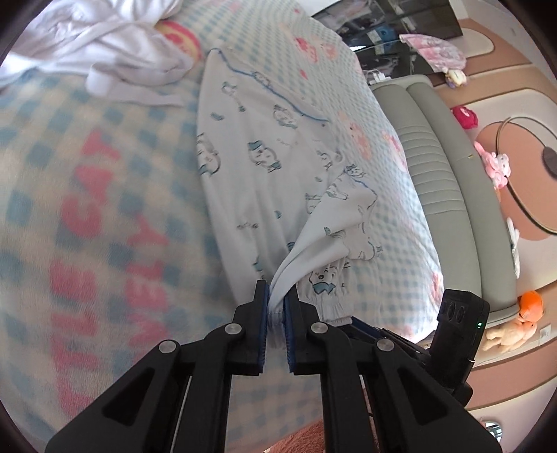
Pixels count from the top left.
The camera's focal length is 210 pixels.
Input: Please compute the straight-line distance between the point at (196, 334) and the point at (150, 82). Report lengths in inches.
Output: 7.7 inches.
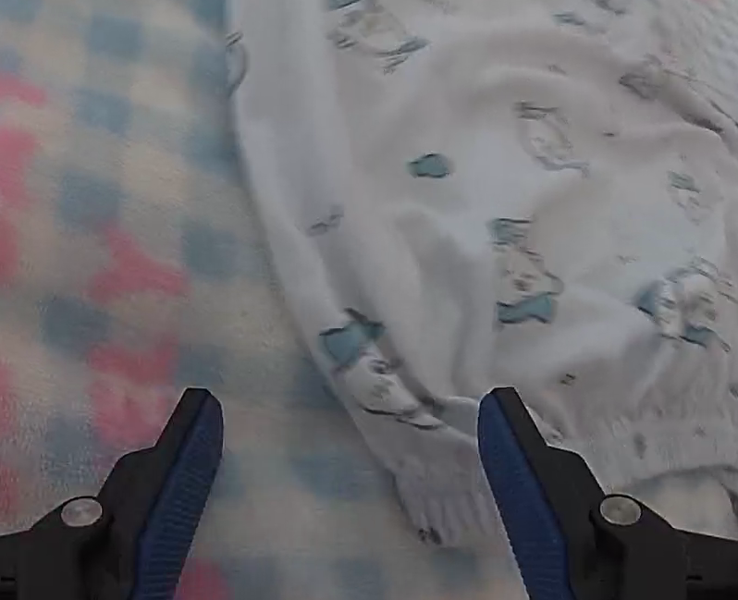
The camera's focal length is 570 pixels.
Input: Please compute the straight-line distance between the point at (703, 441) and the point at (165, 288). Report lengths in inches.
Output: 8.3 inches.
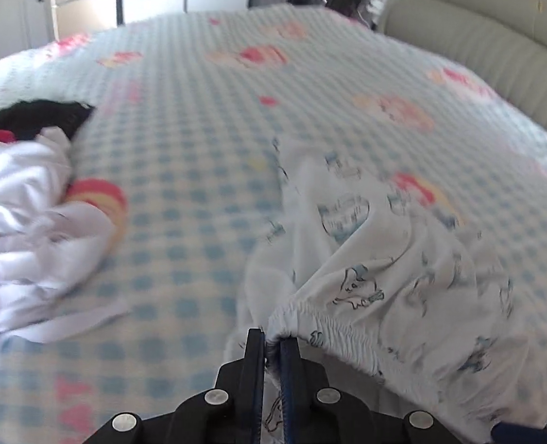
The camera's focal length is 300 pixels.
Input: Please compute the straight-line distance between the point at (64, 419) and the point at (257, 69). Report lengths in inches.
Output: 27.1 inches.
